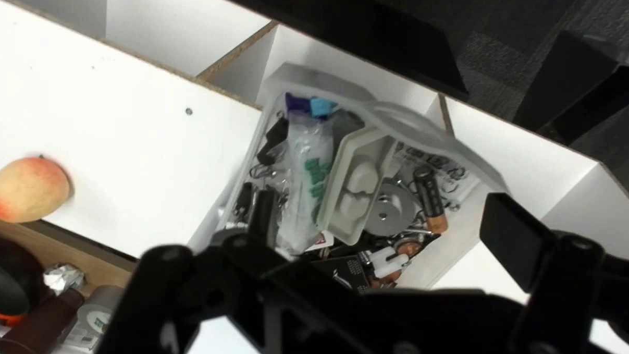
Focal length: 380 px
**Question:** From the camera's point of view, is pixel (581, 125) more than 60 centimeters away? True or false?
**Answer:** True

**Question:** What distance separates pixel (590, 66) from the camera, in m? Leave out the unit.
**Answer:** 0.831

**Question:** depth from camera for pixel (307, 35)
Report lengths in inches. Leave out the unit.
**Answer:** 24.8

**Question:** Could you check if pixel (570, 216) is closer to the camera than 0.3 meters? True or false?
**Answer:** False

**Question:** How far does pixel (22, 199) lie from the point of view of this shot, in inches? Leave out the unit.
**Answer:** 16.7

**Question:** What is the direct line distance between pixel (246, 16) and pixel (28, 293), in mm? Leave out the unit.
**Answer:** 636

